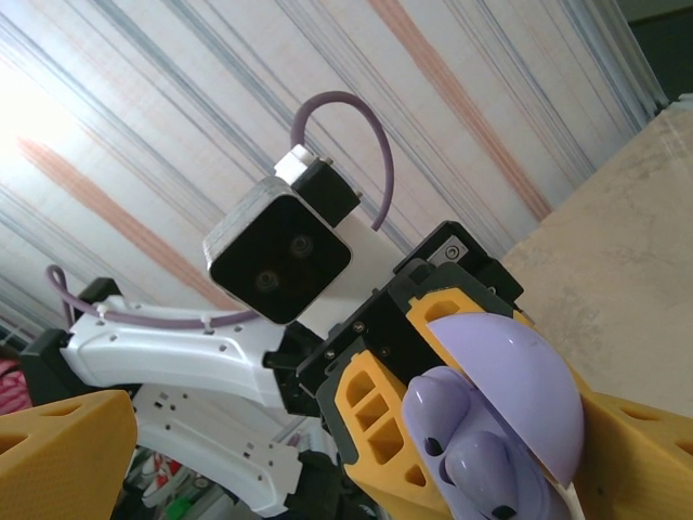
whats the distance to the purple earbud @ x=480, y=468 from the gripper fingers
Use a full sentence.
The purple earbud @ x=480, y=468 lies roughly 1 in from the fingertips.
